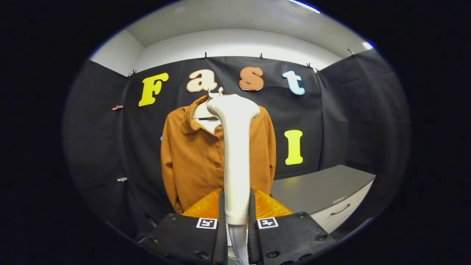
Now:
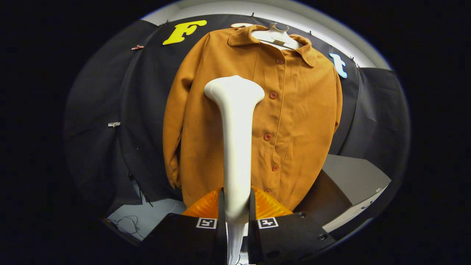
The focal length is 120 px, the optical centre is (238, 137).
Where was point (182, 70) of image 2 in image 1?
[163, 155]
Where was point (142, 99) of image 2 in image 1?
[139, 159]
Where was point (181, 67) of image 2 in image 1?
[162, 154]
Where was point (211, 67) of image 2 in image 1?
[179, 155]
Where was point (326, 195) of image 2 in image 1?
hidden
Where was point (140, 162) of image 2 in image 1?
[151, 208]
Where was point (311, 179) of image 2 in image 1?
hidden
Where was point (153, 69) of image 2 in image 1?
[140, 133]
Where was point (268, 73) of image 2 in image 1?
[210, 151]
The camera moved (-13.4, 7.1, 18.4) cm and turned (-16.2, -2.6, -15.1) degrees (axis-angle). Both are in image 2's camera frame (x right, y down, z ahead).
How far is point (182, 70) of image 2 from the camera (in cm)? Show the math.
Match in image 1: (163, 155)
Lens distortion: too large to triangulate
Depth ≈ 20.5 cm
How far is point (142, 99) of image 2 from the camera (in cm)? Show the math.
Match in image 1: (139, 159)
Lens distortion: too large to triangulate
Depth ≈ 56.2 cm
